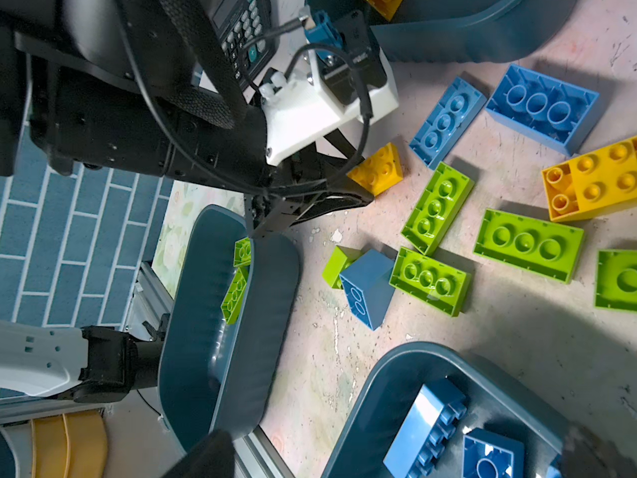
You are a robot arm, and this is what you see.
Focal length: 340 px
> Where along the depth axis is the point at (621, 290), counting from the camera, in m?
0.150 meters
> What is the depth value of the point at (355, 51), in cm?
18.6 centimeters
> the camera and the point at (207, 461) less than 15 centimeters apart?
Yes
